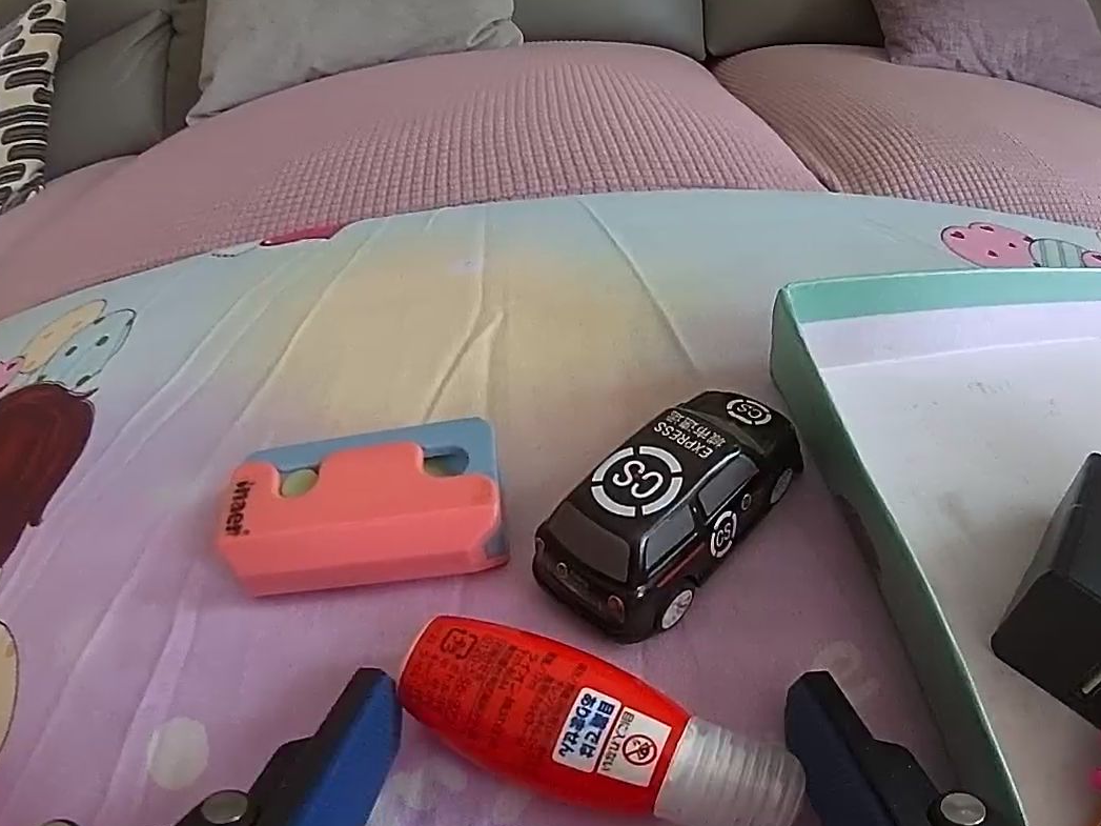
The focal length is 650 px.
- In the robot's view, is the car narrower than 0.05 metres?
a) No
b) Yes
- b
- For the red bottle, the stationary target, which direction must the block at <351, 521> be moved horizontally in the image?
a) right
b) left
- a
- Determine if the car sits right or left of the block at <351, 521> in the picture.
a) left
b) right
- b
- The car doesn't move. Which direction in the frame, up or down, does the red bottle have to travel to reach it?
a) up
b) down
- a
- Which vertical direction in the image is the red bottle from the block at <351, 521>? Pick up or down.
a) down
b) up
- a
